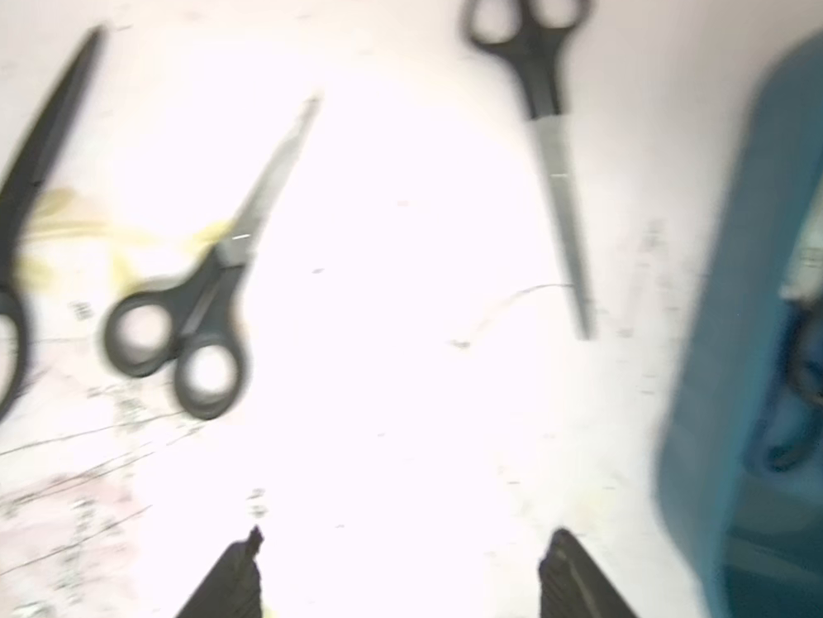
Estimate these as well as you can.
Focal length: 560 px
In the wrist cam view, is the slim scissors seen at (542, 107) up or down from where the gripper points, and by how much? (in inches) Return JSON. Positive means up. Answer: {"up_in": 1.3}
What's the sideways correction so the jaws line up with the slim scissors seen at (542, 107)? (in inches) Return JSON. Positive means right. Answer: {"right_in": 2.4}
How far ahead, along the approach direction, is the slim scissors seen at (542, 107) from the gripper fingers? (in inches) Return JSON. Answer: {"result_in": 7.0}
